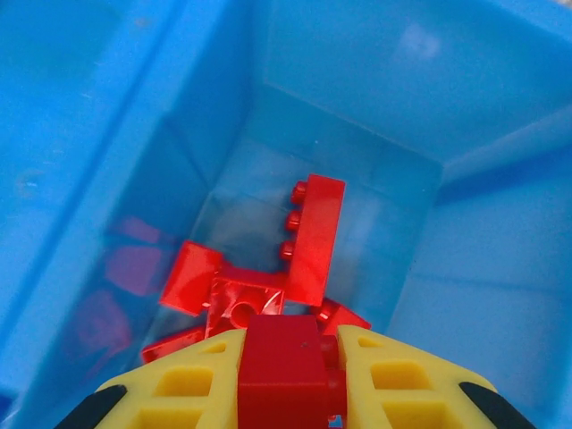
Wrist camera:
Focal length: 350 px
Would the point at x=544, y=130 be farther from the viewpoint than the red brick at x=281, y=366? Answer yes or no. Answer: Yes.
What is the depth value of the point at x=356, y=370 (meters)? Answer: 0.068
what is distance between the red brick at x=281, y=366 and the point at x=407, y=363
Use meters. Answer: 0.026
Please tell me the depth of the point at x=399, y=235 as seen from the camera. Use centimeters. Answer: 21.3
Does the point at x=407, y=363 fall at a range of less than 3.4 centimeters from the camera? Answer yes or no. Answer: No.
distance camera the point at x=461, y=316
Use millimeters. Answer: 160
